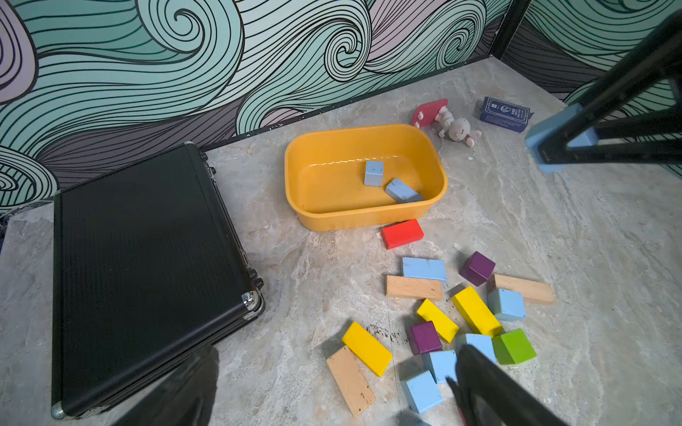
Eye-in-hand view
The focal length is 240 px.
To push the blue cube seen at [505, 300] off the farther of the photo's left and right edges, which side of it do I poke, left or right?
right
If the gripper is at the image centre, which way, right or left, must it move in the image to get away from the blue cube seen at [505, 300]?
left
